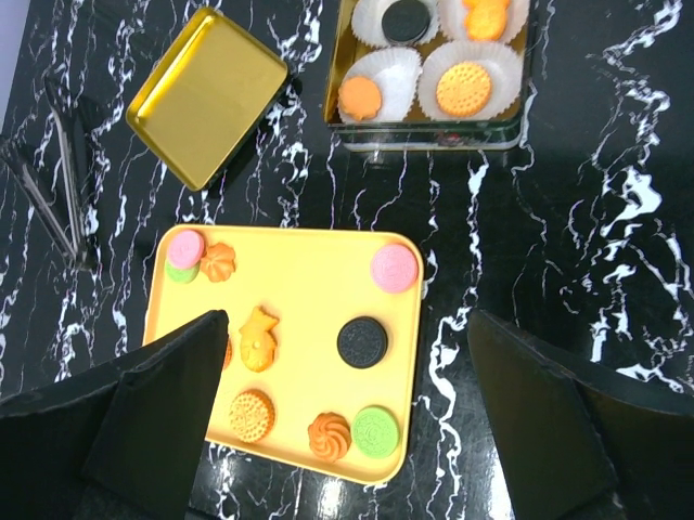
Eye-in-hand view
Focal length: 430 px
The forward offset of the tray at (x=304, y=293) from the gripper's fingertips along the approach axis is 6.6 inches.
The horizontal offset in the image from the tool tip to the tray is 1.7 inches to the left.
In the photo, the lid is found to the left of the gripper.
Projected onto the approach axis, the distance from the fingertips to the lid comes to 15.5 inches.
